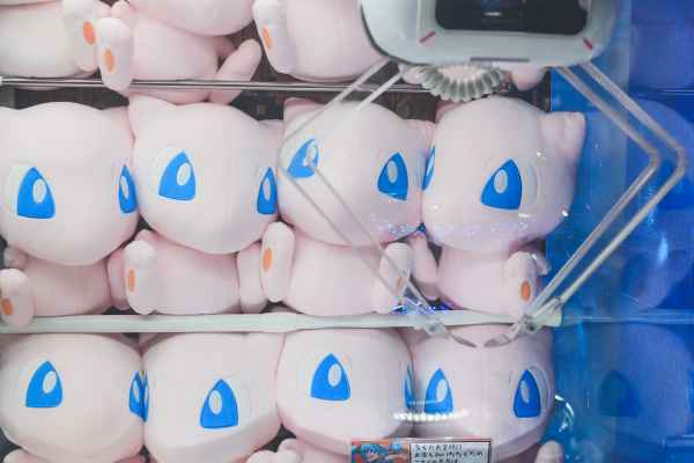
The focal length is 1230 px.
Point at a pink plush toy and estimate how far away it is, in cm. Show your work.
Position in the image: (199, 207)
Edges: (194, 311), (206, 103)
Size in pixels = √((206 - 194)² + (311 - 103)²) = 208 px
Actual size ≈ 24.8 cm
Depth = focal length · actual size / size in pixels = 1230 · 24.8 / 208 = 146.7 cm
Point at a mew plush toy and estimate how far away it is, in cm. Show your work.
Position in the image: (495, 201)
Edges: (465, 306), (523, 102)
Size in pixels = √((523 - 465)² + (306 - 102)²) = 212 px
Actual size ≈ 25.2 cm
Depth = focal length · actual size / size in pixels = 1230 · 25.2 / 212 = 146.2 cm
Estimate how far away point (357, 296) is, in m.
1.500
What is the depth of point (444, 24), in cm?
110.4
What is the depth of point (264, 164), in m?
1.480
